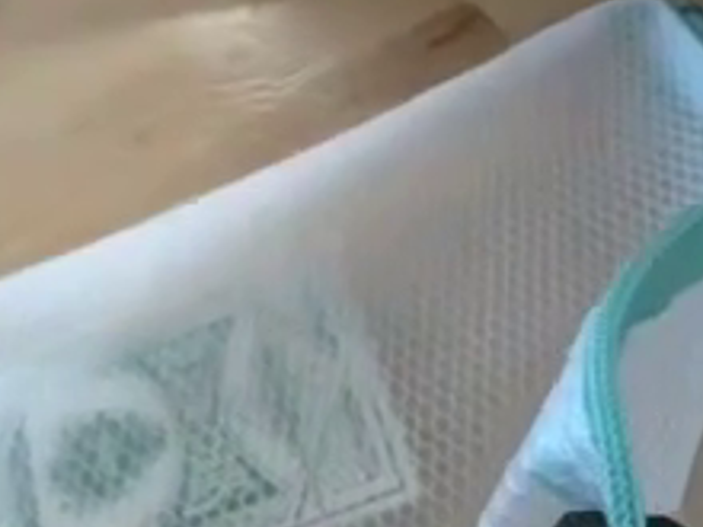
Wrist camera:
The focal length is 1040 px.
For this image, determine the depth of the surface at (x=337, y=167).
0.264 m

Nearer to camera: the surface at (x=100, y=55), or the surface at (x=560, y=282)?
the surface at (x=560, y=282)

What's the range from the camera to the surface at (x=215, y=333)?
0.243 m

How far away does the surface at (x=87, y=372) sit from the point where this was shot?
0.245 m

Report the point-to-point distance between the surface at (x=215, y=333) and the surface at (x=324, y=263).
0.030 m

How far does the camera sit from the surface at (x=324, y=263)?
0.247 m

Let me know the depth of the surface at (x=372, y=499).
0.214 m

